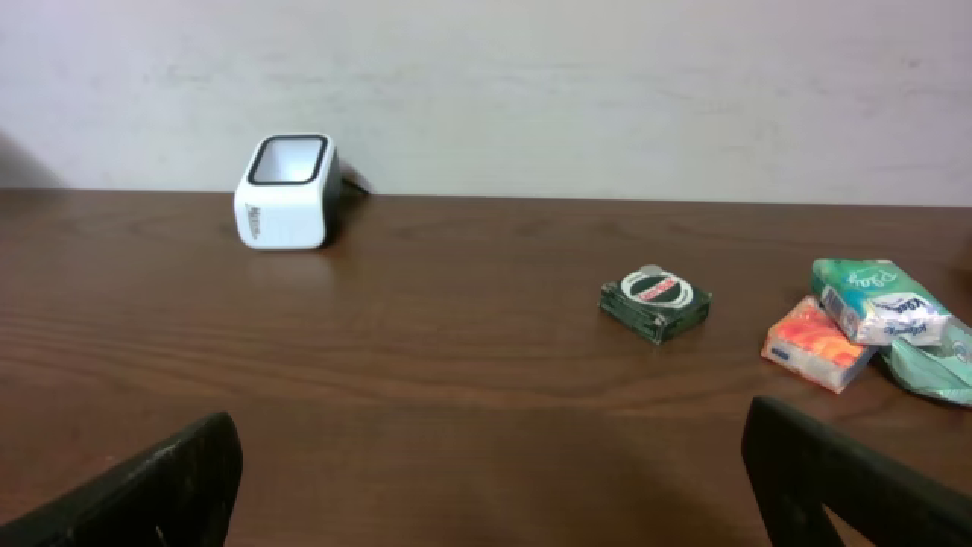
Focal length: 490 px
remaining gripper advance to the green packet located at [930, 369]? 7.5 inches
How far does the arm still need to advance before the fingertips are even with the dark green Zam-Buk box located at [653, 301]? 10.6 inches
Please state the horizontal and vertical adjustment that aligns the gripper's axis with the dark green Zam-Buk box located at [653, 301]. 5.2 inches right / 4.3 inches down
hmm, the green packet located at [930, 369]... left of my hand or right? Right
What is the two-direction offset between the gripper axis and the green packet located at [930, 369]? 11.4 inches right / 4.6 inches down
